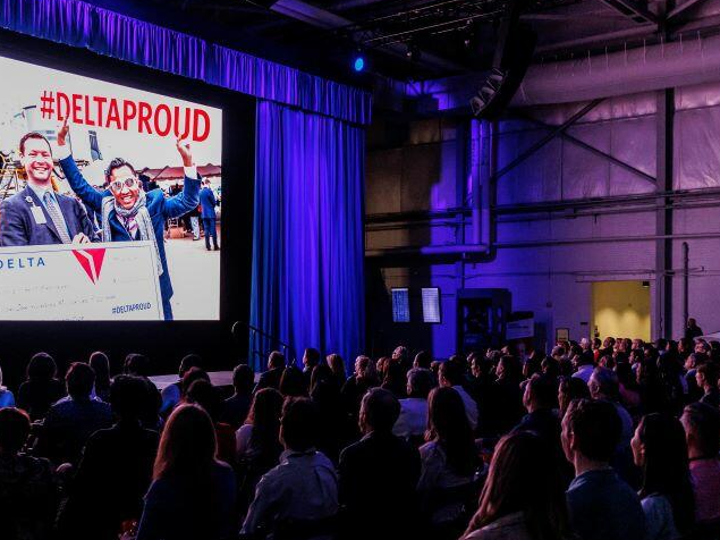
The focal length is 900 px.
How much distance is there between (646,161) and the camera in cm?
1647

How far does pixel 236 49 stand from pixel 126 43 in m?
2.20

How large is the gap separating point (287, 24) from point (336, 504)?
13.8 metres

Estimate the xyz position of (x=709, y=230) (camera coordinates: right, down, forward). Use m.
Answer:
(5.99, -0.67, 15.53)

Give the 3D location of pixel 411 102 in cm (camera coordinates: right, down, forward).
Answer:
(102, -336, 1800)

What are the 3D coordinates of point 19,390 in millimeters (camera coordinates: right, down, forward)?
(-2503, 888, 6551)

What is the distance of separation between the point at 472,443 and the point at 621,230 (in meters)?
13.3

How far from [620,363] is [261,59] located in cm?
887

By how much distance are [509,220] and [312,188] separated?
4.52 metres

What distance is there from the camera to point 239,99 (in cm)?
1478

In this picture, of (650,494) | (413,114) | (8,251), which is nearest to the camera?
(650,494)

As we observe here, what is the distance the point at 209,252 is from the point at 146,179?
5.70 ft

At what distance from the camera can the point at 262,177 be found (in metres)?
14.8

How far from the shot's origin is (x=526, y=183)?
709 inches

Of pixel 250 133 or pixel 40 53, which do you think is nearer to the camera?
pixel 40 53

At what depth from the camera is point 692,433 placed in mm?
3730

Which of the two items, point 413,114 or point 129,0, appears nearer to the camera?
point 129,0

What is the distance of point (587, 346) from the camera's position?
11394mm

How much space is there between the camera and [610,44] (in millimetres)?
16594

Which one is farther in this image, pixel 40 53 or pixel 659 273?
pixel 659 273

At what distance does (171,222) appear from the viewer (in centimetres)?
1288

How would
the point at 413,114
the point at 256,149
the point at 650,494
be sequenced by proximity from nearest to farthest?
the point at 650,494 < the point at 256,149 < the point at 413,114

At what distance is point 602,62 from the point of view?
49.7 ft
